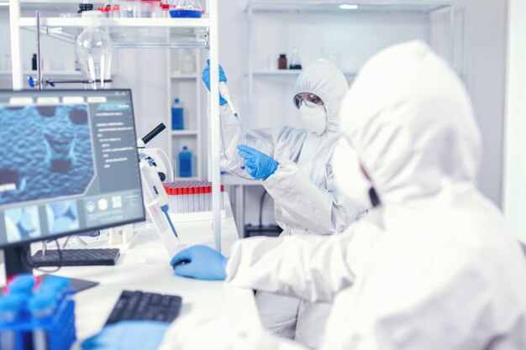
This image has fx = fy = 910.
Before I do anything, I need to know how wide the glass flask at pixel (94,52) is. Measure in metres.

~0.12 meters.

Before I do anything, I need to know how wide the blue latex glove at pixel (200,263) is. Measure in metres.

~0.10 meters.

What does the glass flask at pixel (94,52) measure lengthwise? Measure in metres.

~0.25 meters.

